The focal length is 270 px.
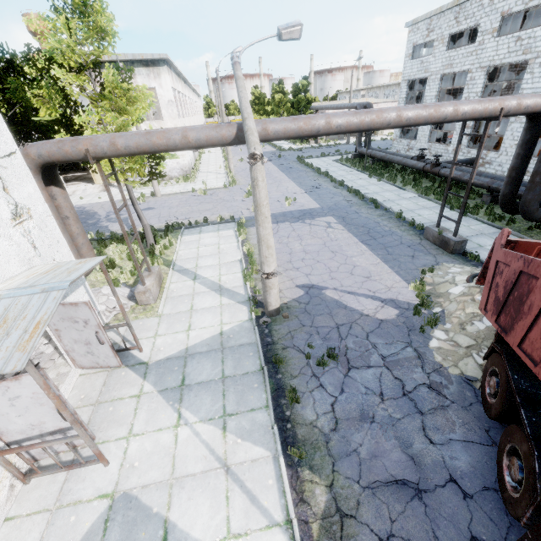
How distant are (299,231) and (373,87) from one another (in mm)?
73395

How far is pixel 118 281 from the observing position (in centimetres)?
1120

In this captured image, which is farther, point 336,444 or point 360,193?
point 360,193

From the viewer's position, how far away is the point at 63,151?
277 inches

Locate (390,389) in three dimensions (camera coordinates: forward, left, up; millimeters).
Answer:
(6164, -2745, -2706)

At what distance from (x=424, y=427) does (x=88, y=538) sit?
620 cm

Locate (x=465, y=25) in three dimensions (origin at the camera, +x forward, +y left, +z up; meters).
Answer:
(19.59, -14.11, 17.73)

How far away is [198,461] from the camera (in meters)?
5.20

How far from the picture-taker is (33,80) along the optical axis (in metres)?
10.5

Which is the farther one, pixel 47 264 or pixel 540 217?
pixel 540 217

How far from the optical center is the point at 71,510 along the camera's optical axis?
469cm

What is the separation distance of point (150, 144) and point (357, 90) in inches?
3416

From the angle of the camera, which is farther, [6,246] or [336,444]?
[6,246]

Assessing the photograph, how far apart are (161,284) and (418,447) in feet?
31.0

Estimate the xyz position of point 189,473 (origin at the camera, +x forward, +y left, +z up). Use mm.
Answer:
(5023, 1499, -3775)

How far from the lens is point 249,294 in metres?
9.48

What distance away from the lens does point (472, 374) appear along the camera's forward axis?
6.25 meters

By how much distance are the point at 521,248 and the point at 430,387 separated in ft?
11.9

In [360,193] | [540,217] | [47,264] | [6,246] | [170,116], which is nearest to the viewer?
[6,246]

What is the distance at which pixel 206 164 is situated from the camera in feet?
115

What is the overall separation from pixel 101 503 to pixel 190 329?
433cm

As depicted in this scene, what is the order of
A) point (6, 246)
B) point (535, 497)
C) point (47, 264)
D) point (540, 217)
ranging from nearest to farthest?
1. point (535, 497)
2. point (6, 246)
3. point (47, 264)
4. point (540, 217)

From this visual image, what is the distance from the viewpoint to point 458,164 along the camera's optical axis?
1029 centimetres
